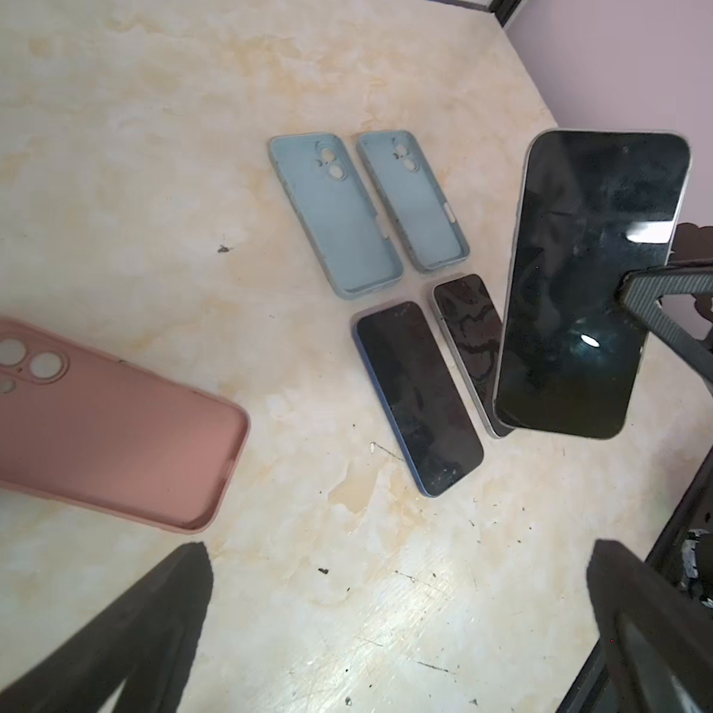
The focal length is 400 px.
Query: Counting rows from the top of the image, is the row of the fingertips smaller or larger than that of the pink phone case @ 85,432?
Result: Larger
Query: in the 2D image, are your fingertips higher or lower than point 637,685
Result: Higher
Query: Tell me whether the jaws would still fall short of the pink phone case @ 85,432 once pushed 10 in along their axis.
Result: Nope
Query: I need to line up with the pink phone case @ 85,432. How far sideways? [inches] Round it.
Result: 7 in to the left
